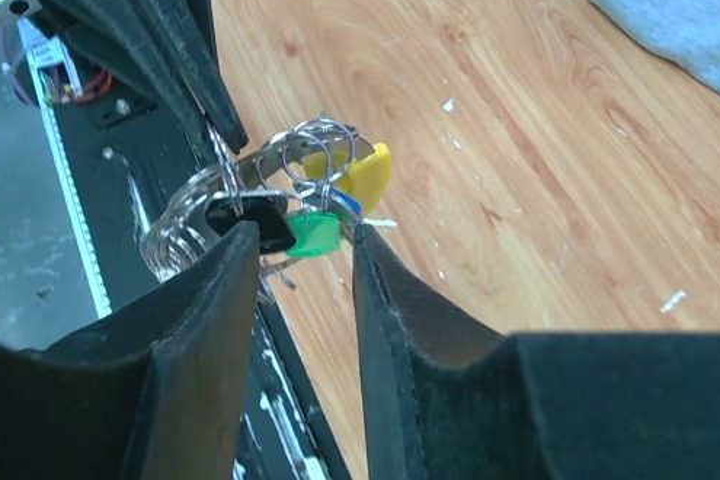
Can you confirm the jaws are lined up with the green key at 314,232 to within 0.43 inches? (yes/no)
no
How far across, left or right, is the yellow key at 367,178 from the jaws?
1.9 centimetres to the right
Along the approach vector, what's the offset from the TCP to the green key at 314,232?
1.7 centimetres
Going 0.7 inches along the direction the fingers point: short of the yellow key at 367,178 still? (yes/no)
yes
